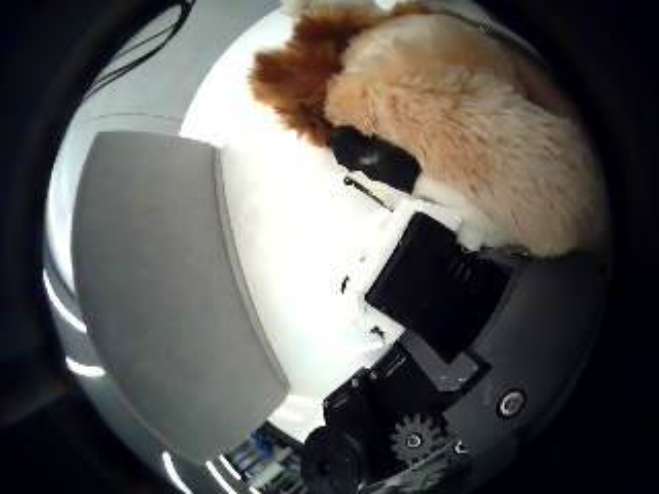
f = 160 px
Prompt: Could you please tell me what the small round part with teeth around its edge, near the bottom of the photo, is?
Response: A gear

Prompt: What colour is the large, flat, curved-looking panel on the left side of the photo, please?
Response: The panel on the left is grey.

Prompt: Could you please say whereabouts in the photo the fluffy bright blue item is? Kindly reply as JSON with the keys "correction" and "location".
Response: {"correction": "The fluffy item is not bright blue; it is orange-brown and cream.", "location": "upper right"}

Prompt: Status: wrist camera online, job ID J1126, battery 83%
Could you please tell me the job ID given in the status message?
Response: The job ID in the status message is J1126.

Prompt: Depth check: is the spot at (279, 309) in front of the spot at (355, 340) from the camera's point of view?
Response: nope

